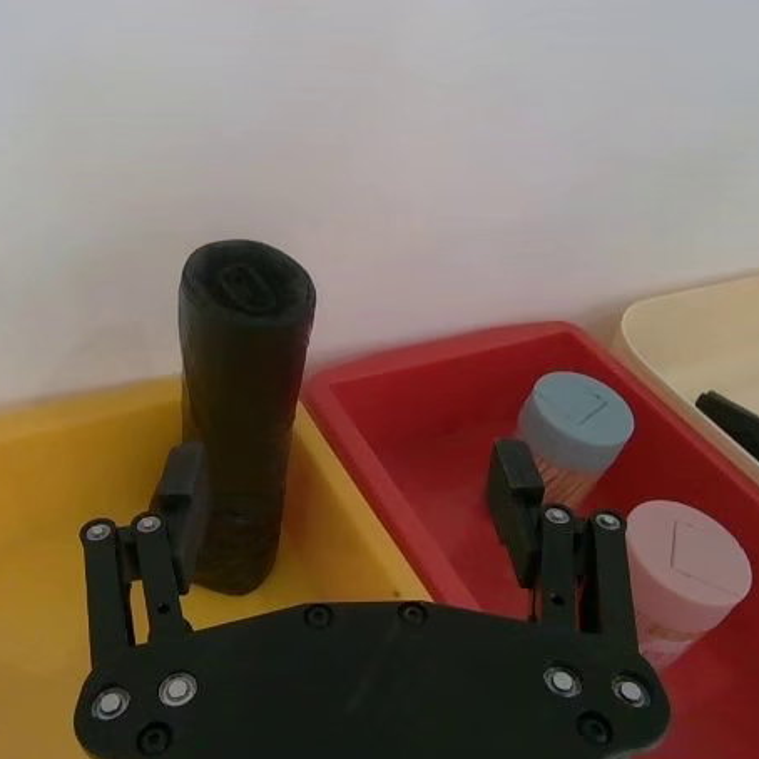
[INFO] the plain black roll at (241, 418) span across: 4.2 cm
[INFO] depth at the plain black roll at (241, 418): 22.9 cm
